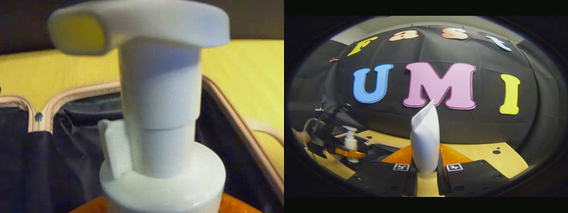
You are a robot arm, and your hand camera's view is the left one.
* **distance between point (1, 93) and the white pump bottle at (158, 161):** 41 cm.
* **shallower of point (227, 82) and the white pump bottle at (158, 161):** The white pump bottle at (158, 161).
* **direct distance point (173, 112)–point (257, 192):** 20 cm.
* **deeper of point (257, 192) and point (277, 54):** Point (277, 54).
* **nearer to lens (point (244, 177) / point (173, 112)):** Point (173, 112).
